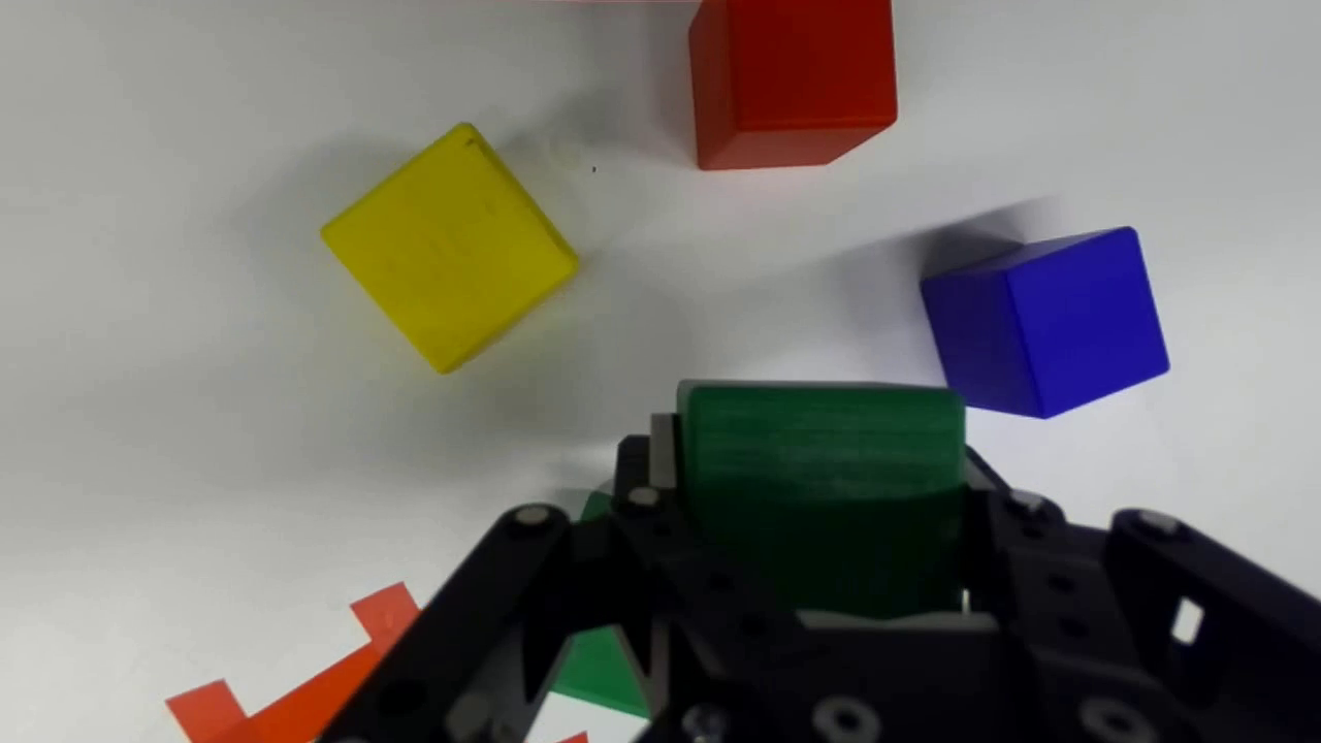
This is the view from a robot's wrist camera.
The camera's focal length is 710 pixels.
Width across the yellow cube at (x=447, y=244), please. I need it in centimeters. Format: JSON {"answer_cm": 4.9}
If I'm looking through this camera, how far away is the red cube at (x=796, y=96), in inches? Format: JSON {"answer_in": 8.0}
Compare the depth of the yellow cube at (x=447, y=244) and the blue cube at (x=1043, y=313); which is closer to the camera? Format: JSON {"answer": "yellow cube"}
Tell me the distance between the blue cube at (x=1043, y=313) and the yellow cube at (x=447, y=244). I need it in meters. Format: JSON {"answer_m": 0.179}
